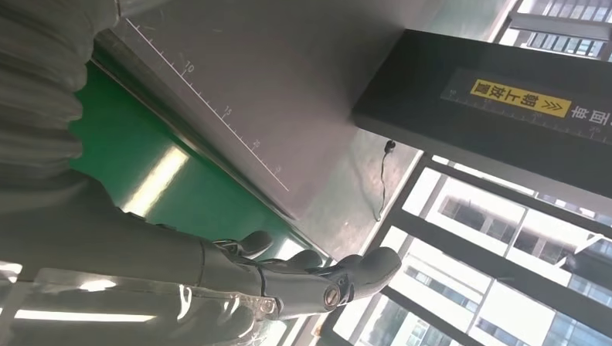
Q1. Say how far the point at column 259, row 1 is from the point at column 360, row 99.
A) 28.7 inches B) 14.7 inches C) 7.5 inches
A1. C

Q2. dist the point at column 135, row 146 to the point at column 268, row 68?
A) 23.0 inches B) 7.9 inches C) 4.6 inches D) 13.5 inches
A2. C

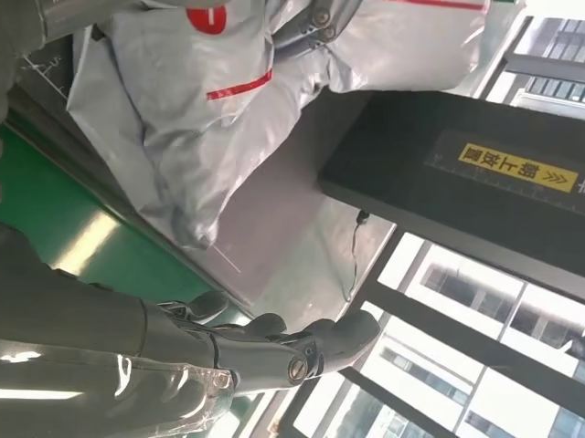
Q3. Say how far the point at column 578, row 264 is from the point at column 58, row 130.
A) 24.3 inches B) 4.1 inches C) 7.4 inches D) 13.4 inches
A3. D

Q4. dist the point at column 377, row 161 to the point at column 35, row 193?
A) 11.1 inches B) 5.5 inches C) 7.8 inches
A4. A

